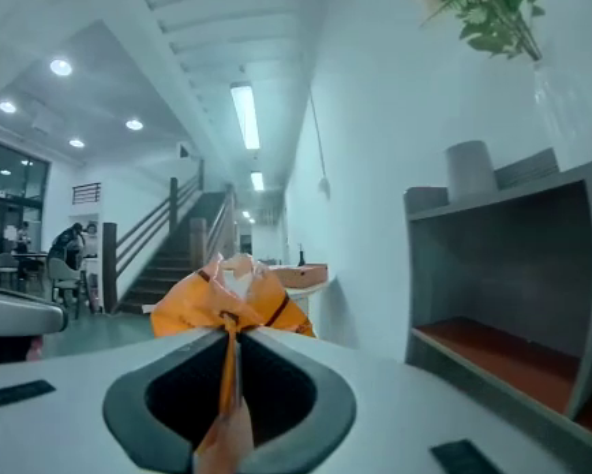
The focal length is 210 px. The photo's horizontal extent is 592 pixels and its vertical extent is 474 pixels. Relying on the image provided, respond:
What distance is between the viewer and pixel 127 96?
64.72 inches

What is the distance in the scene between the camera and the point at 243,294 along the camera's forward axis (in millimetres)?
110

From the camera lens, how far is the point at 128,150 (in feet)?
9.372

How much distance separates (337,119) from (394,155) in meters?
0.627

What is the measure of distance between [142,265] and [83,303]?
4.243 ft

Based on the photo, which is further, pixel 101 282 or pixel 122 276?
pixel 122 276

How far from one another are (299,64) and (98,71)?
218.3 centimetres

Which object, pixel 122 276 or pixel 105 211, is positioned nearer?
pixel 105 211

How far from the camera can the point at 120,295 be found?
9.001 feet

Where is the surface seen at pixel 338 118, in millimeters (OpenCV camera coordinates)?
(272, -665, 1100)

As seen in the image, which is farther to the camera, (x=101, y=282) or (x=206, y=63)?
(x=101, y=282)

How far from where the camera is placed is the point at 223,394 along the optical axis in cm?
9.1

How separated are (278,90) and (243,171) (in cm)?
232.6

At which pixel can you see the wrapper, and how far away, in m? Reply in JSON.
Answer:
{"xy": [228, 295], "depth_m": 0.105}

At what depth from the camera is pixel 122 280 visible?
109.44 inches

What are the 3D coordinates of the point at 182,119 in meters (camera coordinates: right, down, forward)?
(-1.359, -1.490, 2.069)

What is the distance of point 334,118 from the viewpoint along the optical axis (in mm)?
1166

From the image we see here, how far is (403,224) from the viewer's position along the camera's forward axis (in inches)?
26.08
